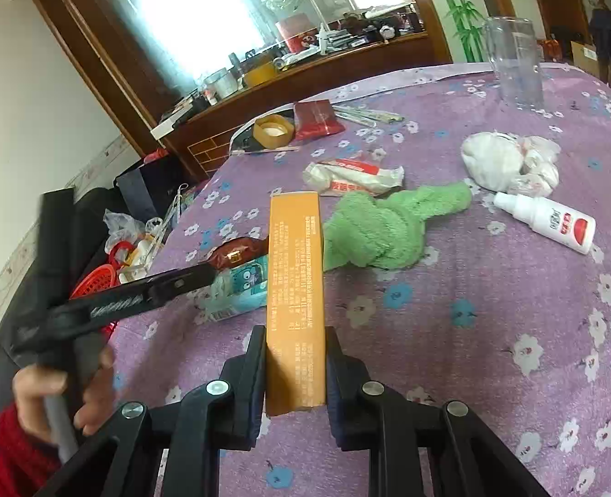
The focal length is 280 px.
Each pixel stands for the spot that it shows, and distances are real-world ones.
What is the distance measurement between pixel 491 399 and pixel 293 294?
0.448 ft

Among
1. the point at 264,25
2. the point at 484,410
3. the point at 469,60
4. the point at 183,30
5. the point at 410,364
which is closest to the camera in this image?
the point at 484,410

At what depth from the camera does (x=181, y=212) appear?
1.082 meters

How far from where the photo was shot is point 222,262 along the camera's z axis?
0.910 ft

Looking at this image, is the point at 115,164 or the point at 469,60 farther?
the point at 115,164

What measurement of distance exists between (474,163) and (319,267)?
8.48 inches

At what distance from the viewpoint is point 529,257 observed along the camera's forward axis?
0.168 meters

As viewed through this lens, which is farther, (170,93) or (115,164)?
(115,164)

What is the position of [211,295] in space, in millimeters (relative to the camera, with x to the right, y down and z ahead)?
(-102, 50, 288)

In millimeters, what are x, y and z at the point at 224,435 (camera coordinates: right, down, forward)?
(-22, 51, 63)

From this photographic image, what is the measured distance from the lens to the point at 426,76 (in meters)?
0.494

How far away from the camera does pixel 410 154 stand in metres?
0.322

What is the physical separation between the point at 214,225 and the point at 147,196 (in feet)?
3.021

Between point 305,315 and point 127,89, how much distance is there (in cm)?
142.9

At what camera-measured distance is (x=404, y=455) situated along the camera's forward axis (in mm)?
50

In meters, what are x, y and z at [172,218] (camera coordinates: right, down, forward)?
(-0.558, -0.129, 1.087)

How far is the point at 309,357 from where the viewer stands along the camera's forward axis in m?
0.100

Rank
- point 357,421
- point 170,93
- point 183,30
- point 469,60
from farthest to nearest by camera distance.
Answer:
point 170,93
point 183,30
point 469,60
point 357,421

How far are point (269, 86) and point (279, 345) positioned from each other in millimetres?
898

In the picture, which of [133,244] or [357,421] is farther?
[133,244]

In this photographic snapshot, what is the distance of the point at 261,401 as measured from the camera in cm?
8.2

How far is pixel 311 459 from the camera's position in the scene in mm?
142
